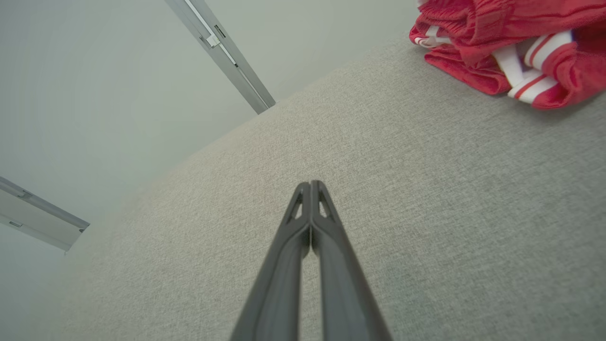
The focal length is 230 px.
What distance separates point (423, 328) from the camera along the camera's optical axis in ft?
0.396

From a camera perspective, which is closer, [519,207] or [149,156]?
[519,207]

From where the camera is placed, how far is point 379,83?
27.6 centimetres

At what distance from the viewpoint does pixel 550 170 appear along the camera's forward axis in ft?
0.438

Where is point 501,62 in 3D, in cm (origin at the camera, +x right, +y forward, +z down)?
(15.0, 17.4, -8.2)

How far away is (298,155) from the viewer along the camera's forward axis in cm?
26.1

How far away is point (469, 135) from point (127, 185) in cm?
111.0

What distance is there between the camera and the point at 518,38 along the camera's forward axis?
15.6 cm

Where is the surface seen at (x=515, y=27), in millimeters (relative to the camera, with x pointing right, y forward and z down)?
(140, 150, -95)

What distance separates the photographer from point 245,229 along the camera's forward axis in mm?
228

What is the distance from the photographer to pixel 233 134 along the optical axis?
422mm

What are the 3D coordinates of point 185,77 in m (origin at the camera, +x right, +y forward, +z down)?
(-0.345, 0.673, -0.267)

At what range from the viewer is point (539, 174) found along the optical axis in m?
0.135

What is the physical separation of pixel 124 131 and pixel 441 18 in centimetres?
91.0

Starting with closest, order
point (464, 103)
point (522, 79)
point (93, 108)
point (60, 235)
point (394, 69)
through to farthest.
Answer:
point (522, 79), point (464, 103), point (394, 69), point (93, 108), point (60, 235)

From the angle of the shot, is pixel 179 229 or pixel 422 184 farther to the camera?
pixel 179 229

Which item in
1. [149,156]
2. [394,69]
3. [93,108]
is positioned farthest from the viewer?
[149,156]

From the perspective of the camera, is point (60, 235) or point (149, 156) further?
point (60, 235)

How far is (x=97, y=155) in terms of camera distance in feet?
2.656

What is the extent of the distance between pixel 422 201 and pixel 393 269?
0.165 feet

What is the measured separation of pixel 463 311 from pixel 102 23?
0.854m

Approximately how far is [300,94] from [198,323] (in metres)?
0.332

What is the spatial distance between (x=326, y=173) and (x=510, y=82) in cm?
15.4
